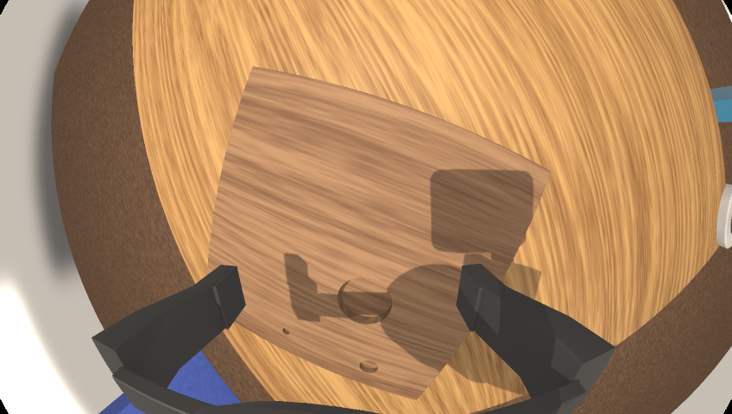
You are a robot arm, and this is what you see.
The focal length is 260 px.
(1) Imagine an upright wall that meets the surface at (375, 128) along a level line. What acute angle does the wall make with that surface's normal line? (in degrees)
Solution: 0
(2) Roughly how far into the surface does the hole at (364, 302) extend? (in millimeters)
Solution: 10
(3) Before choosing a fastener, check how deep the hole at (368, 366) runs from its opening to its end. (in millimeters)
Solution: 6
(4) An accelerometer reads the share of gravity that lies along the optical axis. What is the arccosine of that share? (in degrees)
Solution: 14
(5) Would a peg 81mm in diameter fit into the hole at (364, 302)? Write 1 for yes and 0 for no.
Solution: 0
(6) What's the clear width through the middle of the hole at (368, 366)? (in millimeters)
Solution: 15
